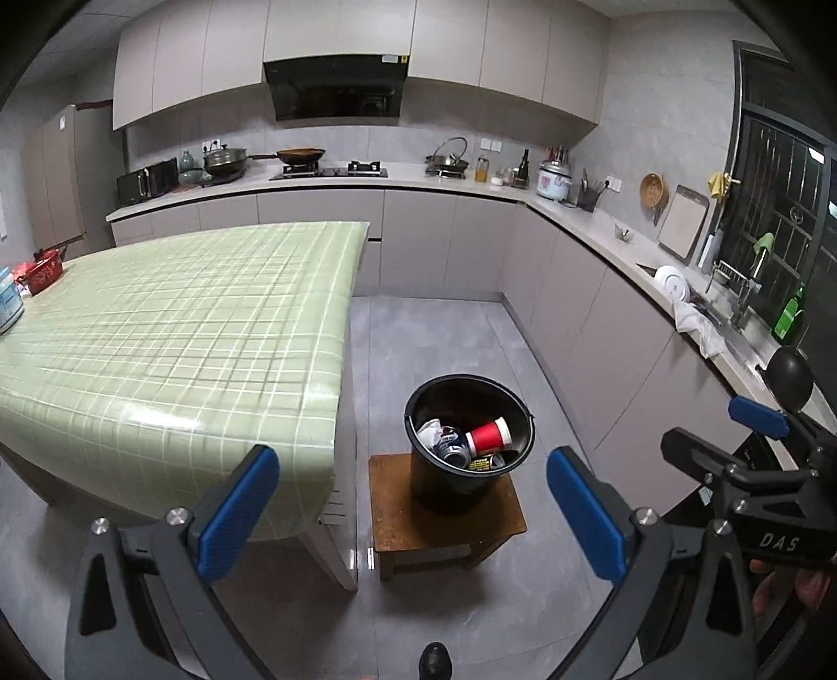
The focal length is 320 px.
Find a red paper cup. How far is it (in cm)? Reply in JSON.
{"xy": [492, 438], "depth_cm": 57.8}
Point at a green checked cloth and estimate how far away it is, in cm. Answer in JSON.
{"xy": [163, 357], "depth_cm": 32.1}
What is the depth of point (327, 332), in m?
0.387
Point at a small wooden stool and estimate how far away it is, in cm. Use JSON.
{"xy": [405, 525], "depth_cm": 60.7}
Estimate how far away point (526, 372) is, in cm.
169.0
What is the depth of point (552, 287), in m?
1.515
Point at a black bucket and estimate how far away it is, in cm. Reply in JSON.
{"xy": [466, 402], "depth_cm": 66.7}
